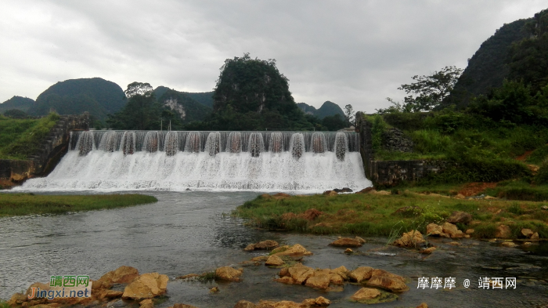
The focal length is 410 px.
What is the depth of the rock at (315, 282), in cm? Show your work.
Opposite edges: (305, 282), (329, 282)
Real size ≈ 34.6 cm
Size in pixels = 329 − 305 = 24 px
Depth = focal length × real size ÷ size in pixels = 410 × 34.6 ÷ 24 = 591.1 cm
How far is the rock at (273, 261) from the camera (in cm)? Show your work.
Opposite edges: (264, 262), (284, 262)
Real size ≈ 32.7 cm
Size in pixels = 284 − 264 = 20 px
Depth = focal length × real size ÷ size in pixels = 410 × 32.7 ÷ 20 = 670.4 cm
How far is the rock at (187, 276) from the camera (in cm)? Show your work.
Opposite edges: (176, 278), (198, 274)
Real size ≈ 34.3 cm
Size in pixels = √((198 − 176)² + (278 − 274)²) = 22 px
Depth = focal length × real size ÷ size in pixels = 410 × 34.3 ÷ 22 = 639.2 cm
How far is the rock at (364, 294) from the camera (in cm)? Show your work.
Opposite edges: (351, 295), (381, 295)
Real size ≈ 38.3 cm
Size in pixels = 381 − 351 = 30 px
Depth = focal length × real size ÷ size in pixels = 410 × 38.3 ÷ 30 = 523.4 cm
